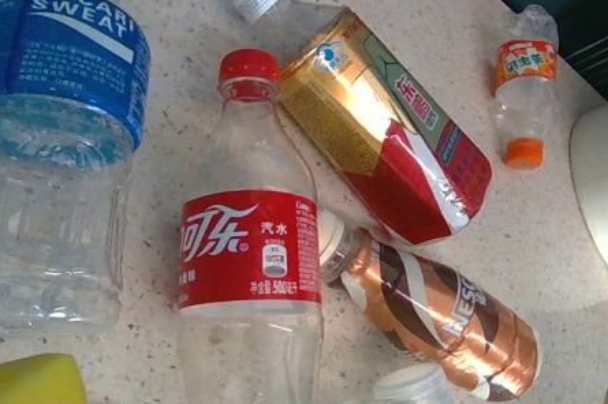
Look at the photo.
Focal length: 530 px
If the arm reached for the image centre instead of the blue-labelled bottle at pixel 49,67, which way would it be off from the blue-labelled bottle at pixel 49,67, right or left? right
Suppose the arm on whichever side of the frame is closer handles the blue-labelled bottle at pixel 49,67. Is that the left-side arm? yes
